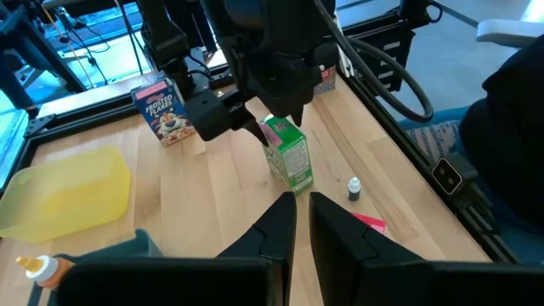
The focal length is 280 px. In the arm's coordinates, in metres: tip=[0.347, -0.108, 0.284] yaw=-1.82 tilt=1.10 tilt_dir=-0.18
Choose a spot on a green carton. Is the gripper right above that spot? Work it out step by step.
Green carton: at (286, 152)
Spot straight below the gripper: below the picture
Error right in the picture ≈ -0.020 m
Error up in the picture ≈ 0.185 m
Picture right, in the arm's axes = (cos(yaw), sin(yaw)) = (cos(-1.82), sin(-1.82)) = (-0.247, -0.969)
Picture up, in the arm's axes = (-sin(yaw), cos(yaw)) = (0.969, -0.247)
Move = error right × picture right + error up × picture up = -0.020 × (-0.247, -0.969) + 0.185 × (0.969, -0.247) = (0.184, -0.026) m
New position = tip + move = (0.347, -0.108) + (0.184, -0.026) = (0.531, -0.134) m
Length of the move = √(0.184² + (-0.026)²) = 0.186 m
Lined up (within 0.02 m)? 0.186 ≥ 0.02, so no
